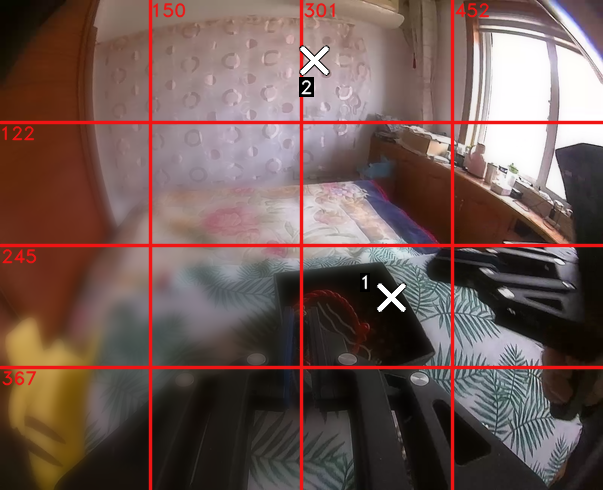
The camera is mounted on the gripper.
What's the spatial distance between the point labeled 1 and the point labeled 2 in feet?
6.6 ft.
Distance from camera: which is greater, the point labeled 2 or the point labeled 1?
The point labeled 2.
